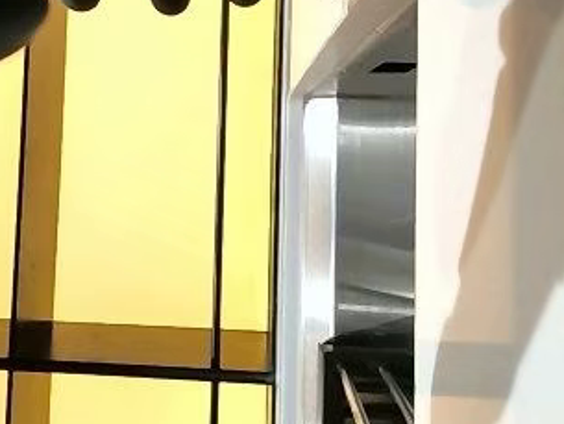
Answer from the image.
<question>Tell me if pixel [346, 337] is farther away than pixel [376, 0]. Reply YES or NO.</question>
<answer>YES</answer>
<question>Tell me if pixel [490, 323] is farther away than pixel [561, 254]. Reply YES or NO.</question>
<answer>YES</answer>
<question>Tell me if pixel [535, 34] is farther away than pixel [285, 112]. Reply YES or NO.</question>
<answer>NO</answer>
